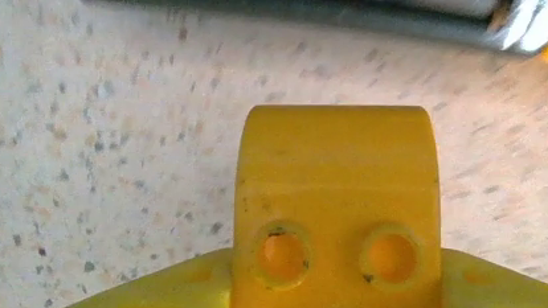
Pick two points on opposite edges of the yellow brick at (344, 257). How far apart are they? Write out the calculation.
Physical size ≈ 2.9 cm
Edge pixels: (234, 257), (438, 257)
Apparent size = 438 − 234 = 204 px
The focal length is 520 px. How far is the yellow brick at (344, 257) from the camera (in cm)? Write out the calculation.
Distance from the camera = focal length × physical size / apparent size = 520 × 2.9 / 204 = 7.4 cm
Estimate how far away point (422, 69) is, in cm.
16.2
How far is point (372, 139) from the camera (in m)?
0.076
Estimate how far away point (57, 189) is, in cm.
14.0
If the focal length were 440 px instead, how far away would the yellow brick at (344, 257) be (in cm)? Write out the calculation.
Distance from the camera = focal length × physical size / apparent size = 440 × 2.9 / 204 = 6.3 cm
